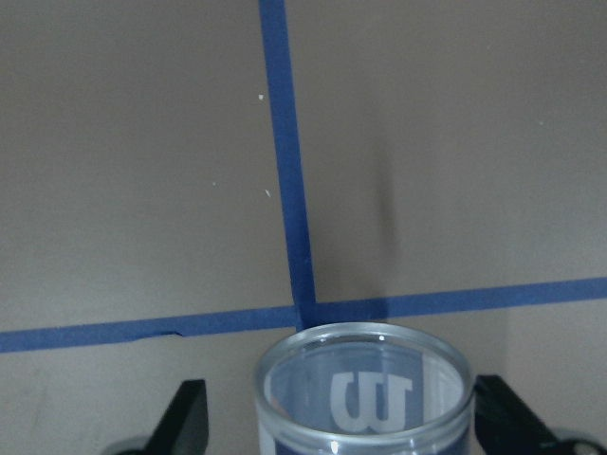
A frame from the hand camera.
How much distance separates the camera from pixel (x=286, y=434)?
15.6 cm from the camera.
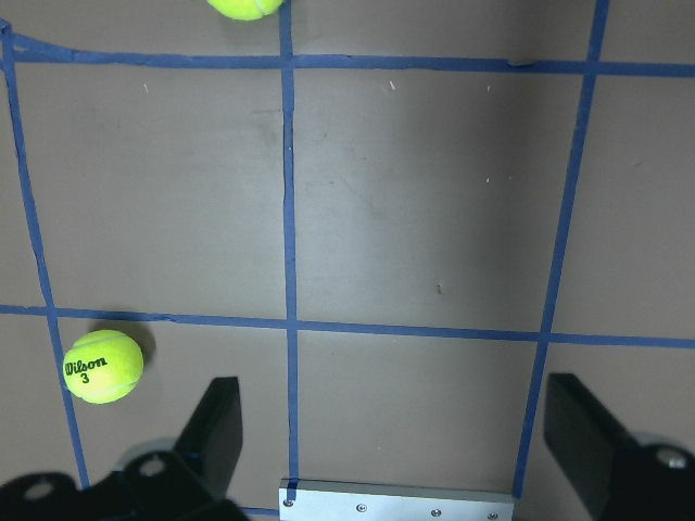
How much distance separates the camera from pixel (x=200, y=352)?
50.2 cm from the camera.
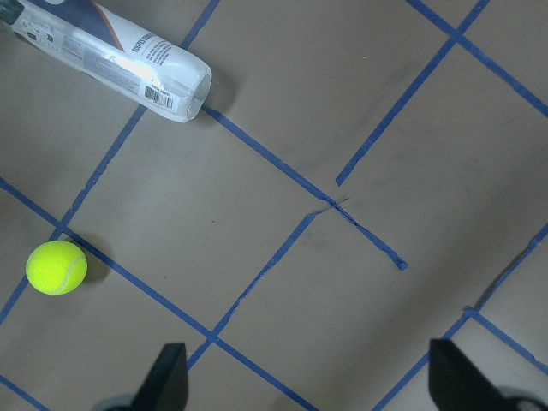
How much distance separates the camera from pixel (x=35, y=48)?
47.8 cm from the camera.
